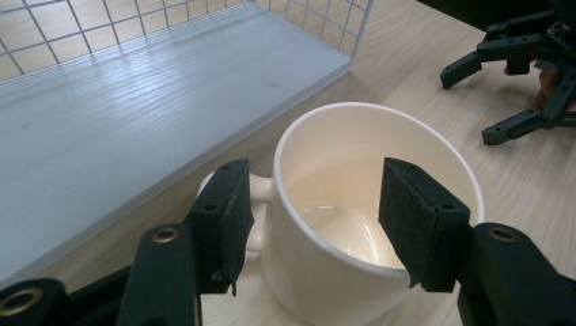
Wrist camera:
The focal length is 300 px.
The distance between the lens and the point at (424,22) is 42 cm.
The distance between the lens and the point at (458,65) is 30 cm.
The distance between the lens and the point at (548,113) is 24 cm.
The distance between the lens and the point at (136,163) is 19 cm.
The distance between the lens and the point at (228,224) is 8 cm.
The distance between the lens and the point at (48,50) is 26 cm.
